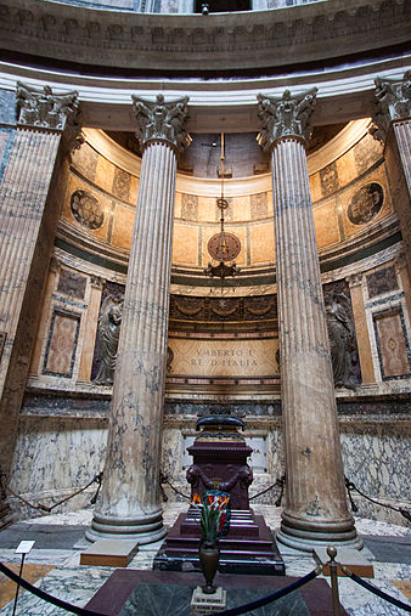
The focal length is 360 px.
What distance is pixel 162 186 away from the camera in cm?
702

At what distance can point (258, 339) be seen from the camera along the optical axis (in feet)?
35.4

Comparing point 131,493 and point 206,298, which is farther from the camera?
point 206,298

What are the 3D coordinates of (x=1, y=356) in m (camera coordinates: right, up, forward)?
(-3.35, -0.80, 5.99)

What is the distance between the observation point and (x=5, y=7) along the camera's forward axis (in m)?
7.87

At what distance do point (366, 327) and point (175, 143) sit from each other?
595cm

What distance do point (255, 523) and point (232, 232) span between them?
29.5 feet

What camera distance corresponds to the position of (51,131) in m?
7.62

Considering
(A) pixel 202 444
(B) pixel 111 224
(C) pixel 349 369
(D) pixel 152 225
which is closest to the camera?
(A) pixel 202 444

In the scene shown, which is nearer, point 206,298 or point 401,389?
point 401,389

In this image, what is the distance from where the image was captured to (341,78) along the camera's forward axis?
779 centimetres

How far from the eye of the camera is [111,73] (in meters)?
8.33

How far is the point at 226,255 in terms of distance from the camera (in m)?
11.9

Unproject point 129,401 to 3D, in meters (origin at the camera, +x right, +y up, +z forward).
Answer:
(-1.18, -1.45, 5.63)

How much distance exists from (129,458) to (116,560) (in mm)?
1283

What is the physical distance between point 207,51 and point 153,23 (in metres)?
1.32

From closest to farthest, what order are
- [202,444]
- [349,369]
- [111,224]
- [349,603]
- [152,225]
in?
[349,603]
[202,444]
[152,225]
[349,369]
[111,224]

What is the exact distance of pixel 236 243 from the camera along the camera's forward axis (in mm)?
11977

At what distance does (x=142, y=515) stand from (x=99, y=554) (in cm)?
89

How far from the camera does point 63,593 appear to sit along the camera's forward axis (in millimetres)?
3641

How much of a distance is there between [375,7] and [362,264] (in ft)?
18.0

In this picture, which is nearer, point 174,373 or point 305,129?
point 305,129

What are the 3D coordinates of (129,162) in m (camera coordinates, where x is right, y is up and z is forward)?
(-2.39, 4.60, 11.33)
